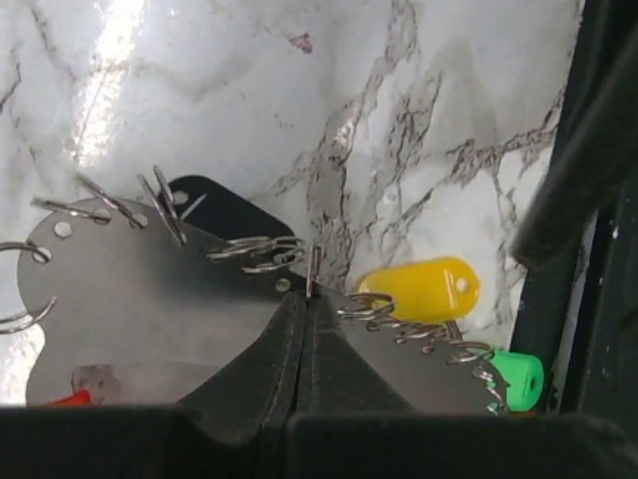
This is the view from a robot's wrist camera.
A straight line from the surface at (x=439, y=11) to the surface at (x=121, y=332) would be 15.9 cm long.
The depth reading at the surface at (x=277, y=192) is 19.5 cm.
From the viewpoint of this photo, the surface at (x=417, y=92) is 21.1 cm away.
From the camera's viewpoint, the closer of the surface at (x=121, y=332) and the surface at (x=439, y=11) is the surface at (x=121, y=332).
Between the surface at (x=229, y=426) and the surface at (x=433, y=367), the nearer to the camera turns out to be the surface at (x=229, y=426).
